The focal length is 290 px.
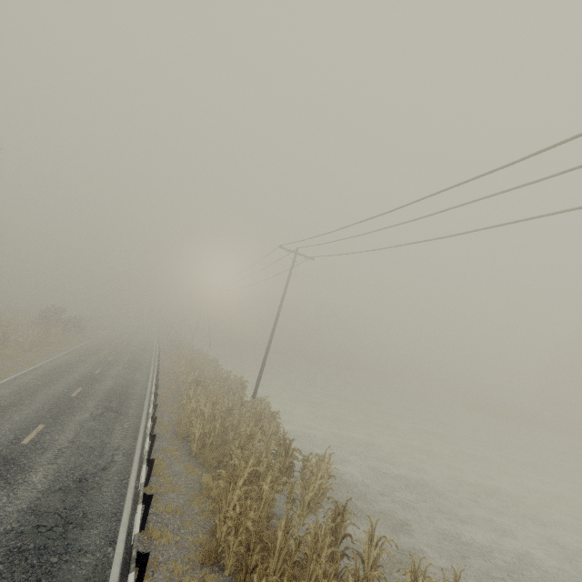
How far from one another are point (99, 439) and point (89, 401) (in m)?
4.72

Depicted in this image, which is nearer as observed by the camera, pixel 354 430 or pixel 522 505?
pixel 522 505

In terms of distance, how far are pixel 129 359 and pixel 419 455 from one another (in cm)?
2639

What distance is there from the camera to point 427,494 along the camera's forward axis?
14188 millimetres

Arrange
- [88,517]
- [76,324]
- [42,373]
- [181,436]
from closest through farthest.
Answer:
[88,517] → [181,436] → [42,373] → [76,324]

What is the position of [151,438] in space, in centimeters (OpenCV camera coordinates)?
(-540, 571, 1125)

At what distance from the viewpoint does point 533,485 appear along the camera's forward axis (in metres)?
19.6

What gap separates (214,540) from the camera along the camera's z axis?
281 inches

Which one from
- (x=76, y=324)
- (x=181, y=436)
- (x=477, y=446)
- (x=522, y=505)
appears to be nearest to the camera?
(x=181, y=436)

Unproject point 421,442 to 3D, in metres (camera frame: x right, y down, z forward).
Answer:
(10.95, 12.71, 24.42)

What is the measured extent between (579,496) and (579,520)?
6.16 metres

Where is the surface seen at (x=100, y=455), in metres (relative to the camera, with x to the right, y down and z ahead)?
(-6.81, 5.87, 10.41)

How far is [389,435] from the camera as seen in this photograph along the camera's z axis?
24.4 m

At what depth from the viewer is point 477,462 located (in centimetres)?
2211

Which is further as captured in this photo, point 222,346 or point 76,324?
point 222,346

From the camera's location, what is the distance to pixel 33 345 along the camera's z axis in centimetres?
2623

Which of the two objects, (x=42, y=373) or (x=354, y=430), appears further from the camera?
(x=354, y=430)

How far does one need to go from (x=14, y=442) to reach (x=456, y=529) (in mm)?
16686

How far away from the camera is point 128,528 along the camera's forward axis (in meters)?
7.45
